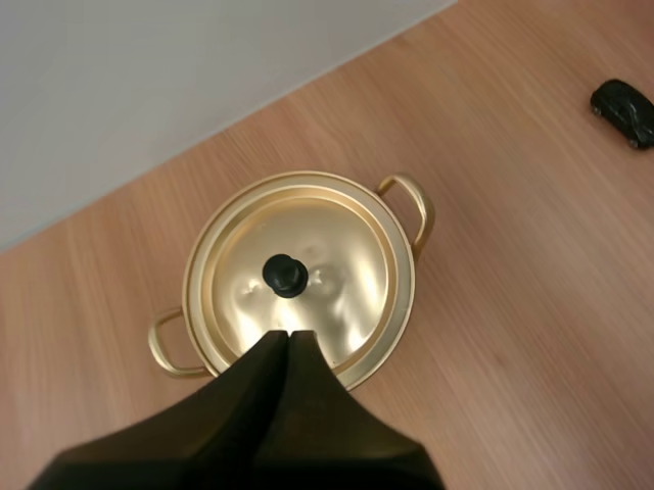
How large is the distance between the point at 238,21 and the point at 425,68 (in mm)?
187

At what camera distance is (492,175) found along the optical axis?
353mm

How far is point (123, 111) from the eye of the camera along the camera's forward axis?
353 millimetres

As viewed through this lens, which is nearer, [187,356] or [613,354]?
[613,354]

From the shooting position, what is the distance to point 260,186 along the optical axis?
31.3 centimetres

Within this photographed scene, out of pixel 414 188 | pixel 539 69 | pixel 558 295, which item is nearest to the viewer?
pixel 414 188

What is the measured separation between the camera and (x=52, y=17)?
10.55 inches

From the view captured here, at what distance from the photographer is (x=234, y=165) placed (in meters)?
0.41

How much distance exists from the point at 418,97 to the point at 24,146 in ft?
1.18

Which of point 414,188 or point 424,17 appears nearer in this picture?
point 414,188

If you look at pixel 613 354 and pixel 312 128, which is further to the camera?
pixel 312 128

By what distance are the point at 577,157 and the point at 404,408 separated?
0.26 meters

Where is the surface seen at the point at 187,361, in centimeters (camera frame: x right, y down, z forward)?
(-13.2, 10.6, 35.6)

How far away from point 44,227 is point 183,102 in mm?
219

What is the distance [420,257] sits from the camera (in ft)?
1.12

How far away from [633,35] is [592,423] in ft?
1.14

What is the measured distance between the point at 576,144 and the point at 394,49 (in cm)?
20.2

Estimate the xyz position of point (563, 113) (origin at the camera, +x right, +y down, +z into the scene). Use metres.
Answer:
(0.208, -0.119, 0.358)

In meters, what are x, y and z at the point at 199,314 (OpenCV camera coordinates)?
(-0.097, 0.051, 0.287)

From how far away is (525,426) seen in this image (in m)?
0.29

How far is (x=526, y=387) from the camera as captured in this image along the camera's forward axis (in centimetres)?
29.6

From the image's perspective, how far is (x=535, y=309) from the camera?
312 mm

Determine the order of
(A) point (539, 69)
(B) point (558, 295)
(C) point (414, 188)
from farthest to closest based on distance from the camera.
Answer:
(A) point (539, 69), (B) point (558, 295), (C) point (414, 188)
